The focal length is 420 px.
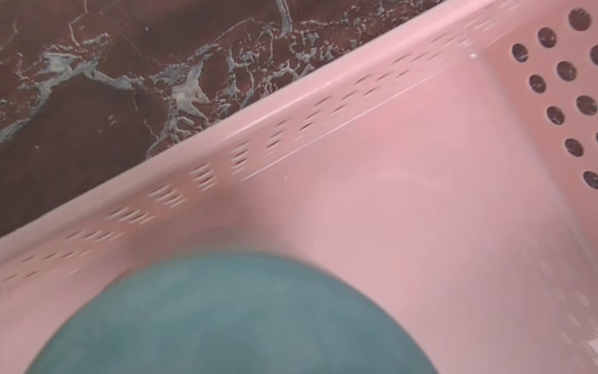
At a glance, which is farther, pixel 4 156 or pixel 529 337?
pixel 529 337

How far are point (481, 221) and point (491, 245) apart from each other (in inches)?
0.45

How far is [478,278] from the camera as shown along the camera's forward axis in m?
0.214

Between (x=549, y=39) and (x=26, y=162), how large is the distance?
0.780ft

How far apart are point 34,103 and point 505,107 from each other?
0.756 feet

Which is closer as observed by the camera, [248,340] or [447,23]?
[248,340]

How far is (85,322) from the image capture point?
6.4cm

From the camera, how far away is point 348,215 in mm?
205

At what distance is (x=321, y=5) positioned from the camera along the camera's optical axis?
21.2cm

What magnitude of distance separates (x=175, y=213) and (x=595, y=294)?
19.8 centimetres

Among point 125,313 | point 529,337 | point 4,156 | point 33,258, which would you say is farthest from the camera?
point 529,337

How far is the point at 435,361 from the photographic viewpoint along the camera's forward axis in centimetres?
20.9

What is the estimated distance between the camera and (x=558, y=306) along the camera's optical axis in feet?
0.723

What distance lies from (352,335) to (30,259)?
0.103 metres

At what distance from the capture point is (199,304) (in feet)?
0.213

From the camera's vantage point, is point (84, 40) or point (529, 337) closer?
point (84, 40)

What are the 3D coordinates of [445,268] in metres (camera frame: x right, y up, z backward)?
(0.065, -0.034, -0.212)

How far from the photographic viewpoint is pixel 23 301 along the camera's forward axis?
0.563 ft

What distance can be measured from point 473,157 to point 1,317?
9.06 inches

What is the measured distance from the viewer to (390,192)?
20.9 centimetres

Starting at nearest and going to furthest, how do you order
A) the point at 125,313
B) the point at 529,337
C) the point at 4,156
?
the point at 125,313, the point at 4,156, the point at 529,337

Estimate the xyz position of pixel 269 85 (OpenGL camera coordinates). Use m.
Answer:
(-0.016, 0.048, -0.204)

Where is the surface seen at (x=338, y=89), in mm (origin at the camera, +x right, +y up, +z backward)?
(11, 29, -132)
